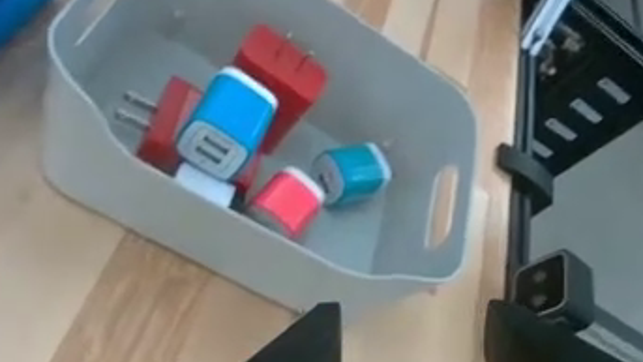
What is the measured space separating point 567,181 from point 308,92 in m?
2.108

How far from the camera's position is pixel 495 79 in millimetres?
549

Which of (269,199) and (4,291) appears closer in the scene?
(4,291)

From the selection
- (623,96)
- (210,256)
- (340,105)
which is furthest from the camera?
(623,96)

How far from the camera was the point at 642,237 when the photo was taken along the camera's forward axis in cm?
228.1

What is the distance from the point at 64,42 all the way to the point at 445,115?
200 mm

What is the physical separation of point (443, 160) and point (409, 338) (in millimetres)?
104

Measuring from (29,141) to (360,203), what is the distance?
0.597 feet

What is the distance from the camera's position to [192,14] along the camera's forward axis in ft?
1.157

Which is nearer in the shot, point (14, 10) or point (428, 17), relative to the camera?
point (14, 10)

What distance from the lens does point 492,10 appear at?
0.616 metres

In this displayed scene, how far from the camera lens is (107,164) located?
10.00 inches

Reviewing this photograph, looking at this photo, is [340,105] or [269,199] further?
[340,105]

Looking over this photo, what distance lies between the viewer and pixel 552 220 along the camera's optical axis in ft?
6.674

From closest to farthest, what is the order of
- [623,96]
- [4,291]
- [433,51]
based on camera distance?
[4,291] < [433,51] < [623,96]

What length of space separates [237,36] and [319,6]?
0.053 m

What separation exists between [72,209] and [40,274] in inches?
1.40

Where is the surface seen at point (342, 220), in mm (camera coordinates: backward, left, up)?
(-360, -13, -24)

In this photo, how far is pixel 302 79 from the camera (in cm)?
32.2

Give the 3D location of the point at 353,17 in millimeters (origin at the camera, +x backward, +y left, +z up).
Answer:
(-331, -18, 87)

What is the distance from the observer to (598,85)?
72.9 cm

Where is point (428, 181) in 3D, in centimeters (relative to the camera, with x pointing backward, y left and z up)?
(-34.6, -6.2, 0.0)

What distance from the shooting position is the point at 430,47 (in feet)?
1.698
